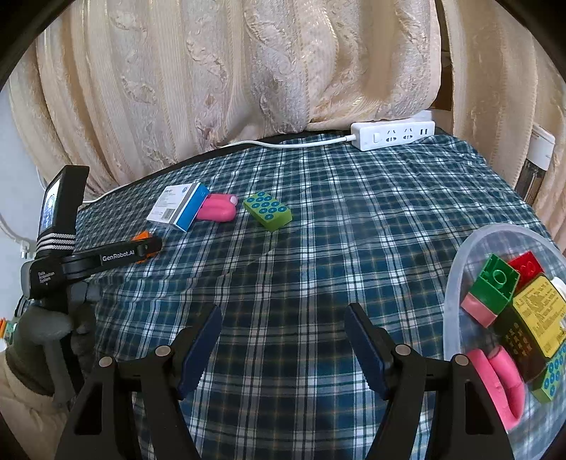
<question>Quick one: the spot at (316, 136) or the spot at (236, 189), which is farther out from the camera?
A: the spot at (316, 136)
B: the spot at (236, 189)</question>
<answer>A: the spot at (316, 136)</answer>
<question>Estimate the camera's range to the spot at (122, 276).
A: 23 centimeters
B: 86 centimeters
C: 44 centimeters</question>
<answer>A: 23 centimeters</answer>
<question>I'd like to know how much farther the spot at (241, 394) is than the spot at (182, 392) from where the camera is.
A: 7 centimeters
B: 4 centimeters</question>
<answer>A: 7 centimeters</answer>
